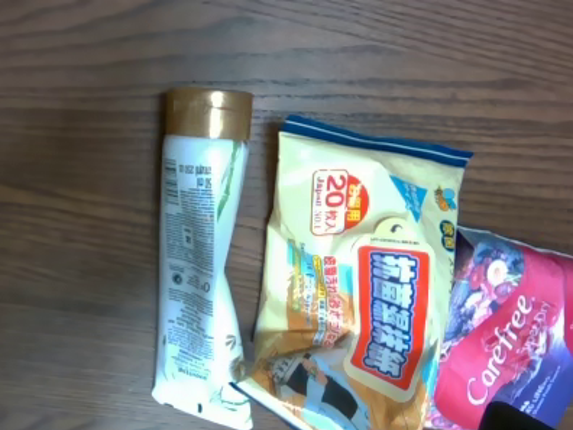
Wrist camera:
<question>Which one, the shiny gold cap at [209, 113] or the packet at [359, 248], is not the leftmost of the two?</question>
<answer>the packet</answer>
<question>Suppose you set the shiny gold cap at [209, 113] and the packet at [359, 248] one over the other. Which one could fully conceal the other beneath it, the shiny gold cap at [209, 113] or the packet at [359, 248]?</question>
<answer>the packet</answer>
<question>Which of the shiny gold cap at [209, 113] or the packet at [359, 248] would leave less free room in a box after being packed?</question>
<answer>the packet</answer>
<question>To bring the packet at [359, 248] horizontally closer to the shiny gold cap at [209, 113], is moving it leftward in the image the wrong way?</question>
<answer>no</answer>
